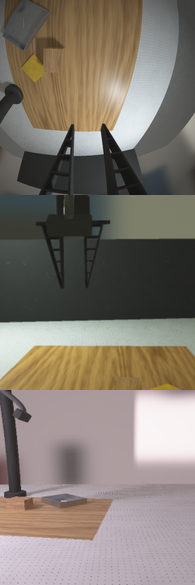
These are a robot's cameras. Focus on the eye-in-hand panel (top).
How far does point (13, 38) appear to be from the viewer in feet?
0.532

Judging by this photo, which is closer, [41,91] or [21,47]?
[21,47]

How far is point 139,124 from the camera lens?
19.35 inches

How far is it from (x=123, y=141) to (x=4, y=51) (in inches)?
31.34

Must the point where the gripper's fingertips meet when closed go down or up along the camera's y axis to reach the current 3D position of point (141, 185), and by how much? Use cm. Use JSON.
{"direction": "down", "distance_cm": 4.1}

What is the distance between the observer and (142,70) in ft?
0.983

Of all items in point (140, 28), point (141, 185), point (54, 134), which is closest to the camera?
point (141, 185)

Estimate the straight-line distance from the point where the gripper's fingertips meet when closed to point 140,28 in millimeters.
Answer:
304

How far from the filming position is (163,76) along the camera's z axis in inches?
12.76

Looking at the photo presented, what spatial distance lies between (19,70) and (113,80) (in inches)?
12.81

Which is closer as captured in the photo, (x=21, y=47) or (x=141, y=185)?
(x=141, y=185)

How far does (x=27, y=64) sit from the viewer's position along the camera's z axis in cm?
22.3

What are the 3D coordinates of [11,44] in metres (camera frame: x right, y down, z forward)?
(-0.263, -0.172, 0.172)

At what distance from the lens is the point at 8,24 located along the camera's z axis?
0.391ft

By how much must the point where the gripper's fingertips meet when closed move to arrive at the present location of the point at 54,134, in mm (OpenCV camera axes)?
(-220, 160, 316)

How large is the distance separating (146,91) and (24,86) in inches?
18.81

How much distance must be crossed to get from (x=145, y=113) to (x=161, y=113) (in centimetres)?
190.1

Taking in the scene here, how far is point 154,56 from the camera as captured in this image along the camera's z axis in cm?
27.2

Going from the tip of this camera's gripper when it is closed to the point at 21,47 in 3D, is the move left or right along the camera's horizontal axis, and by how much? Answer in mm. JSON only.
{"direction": "left", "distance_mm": 204}

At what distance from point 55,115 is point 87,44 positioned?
306 millimetres

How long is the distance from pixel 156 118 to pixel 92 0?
93.77 inches

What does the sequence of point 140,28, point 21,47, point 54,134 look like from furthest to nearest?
point 54,134
point 140,28
point 21,47

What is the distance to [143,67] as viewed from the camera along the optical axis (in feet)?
0.963

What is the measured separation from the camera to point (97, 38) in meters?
0.224

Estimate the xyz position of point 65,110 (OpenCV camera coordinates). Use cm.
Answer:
(-12.6, 5.5, 36.0)

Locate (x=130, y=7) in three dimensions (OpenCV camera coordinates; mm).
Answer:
(108, -256, 172)
